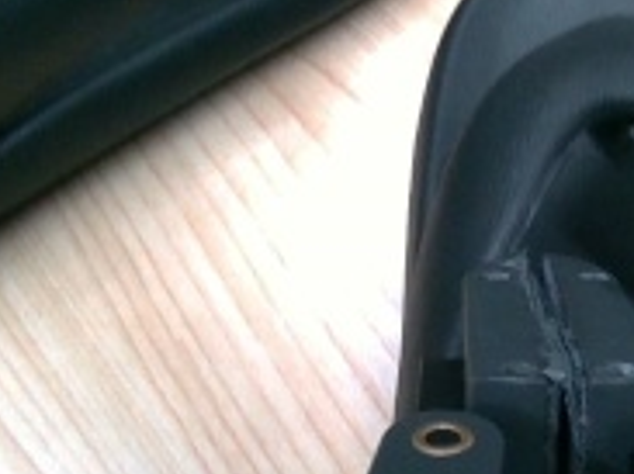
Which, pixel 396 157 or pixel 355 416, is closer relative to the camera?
pixel 355 416

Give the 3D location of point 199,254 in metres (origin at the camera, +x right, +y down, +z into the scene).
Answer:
(-0.027, 0.005, 0.194)

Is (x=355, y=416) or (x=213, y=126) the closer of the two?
(x=355, y=416)

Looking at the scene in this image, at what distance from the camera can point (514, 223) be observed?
0.137 meters

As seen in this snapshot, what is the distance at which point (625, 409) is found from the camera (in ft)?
0.237

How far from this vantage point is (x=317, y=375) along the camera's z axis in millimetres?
171

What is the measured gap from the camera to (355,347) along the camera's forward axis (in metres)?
0.171

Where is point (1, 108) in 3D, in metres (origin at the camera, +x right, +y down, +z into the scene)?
(-0.067, -0.028, 0.184)

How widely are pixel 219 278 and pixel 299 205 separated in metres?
0.026

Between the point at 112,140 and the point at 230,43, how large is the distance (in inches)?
1.50

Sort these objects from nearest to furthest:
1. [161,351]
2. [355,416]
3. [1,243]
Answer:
[355,416] → [161,351] → [1,243]

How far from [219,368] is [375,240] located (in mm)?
46

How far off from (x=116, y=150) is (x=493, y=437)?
16.7 centimetres

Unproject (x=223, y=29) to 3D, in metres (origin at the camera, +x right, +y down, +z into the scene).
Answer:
(-0.022, -0.051, 0.198)

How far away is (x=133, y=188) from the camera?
0.683ft

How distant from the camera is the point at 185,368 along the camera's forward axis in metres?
0.180

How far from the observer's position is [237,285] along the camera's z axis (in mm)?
187

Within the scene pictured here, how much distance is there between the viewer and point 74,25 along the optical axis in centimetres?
17.9

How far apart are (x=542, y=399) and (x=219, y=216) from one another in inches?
5.22

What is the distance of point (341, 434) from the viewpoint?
16.3cm

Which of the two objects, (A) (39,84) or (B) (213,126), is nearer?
(A) (39,84)

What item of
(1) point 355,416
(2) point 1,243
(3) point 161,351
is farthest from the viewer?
(2) point 1,243
